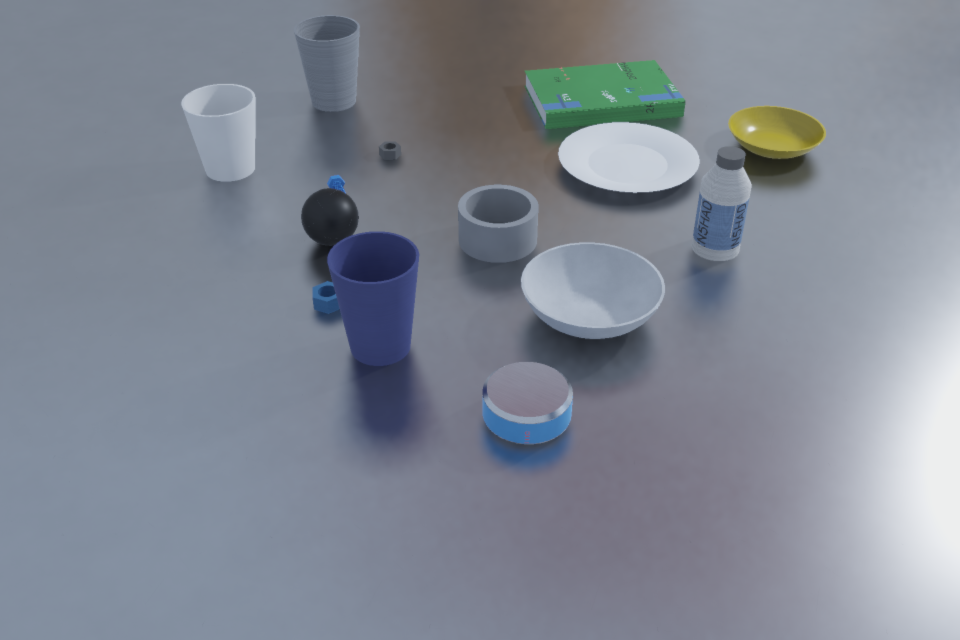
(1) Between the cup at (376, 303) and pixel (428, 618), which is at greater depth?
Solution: The cup at (376, 303).
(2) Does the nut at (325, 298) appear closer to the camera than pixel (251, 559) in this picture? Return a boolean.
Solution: False
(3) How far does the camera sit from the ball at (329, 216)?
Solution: Approx. 1.164m.
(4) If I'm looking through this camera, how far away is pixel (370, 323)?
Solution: Approx. 0.998m.
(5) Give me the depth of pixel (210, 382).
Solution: Approx. 1.022m.
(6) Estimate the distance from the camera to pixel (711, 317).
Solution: Approx. 1.103m.
